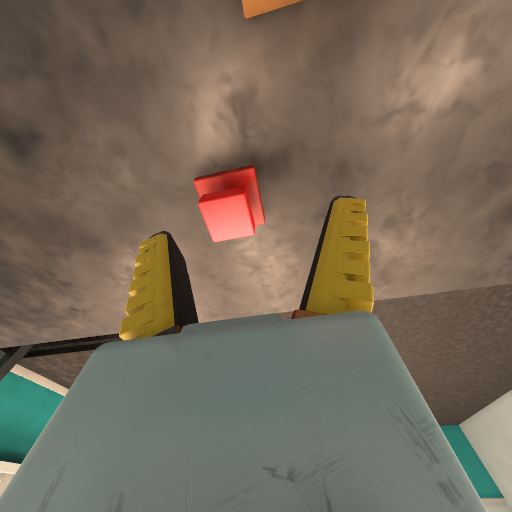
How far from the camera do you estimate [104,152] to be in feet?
0.71

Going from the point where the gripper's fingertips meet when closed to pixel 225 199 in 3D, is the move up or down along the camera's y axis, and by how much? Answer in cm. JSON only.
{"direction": "up", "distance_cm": 3.8}

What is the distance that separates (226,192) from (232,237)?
0.154 feet

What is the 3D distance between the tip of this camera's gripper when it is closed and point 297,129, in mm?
137

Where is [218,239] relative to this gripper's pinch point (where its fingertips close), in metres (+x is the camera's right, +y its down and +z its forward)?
(-0.037, -0.002, 0.079)

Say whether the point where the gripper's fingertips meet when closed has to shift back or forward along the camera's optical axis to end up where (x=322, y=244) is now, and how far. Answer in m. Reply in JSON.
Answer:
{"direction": "back", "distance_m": 0.048}

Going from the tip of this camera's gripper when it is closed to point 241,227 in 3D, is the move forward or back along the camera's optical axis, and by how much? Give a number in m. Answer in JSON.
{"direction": "forward", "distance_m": 0.069}

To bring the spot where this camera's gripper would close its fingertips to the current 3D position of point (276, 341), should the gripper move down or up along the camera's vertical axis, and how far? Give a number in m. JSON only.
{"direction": "down", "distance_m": 0.037}

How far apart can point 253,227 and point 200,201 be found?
2.31 inches

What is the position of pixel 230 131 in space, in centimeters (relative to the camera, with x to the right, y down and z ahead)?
(-2.6, -12.7, 20.3)

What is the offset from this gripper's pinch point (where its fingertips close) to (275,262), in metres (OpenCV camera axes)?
(0.034, 0.027, 0.169)

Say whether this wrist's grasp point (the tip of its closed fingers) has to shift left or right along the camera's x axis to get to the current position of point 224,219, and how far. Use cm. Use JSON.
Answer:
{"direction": "left", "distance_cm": 2.8}

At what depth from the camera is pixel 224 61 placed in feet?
0.56

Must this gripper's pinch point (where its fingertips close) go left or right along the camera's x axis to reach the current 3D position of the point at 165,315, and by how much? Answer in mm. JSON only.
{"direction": "left", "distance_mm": 31}

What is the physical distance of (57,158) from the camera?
219 mm

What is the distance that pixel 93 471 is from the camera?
0.04 metres

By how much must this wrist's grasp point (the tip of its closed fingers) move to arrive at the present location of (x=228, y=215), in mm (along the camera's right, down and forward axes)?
(-24, -24, 61)

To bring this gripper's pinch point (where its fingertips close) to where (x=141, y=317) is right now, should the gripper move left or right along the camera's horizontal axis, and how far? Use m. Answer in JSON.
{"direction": "left", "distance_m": 0.040}

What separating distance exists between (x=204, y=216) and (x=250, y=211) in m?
0.05

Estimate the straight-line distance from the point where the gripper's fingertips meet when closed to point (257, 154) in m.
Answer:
0.12
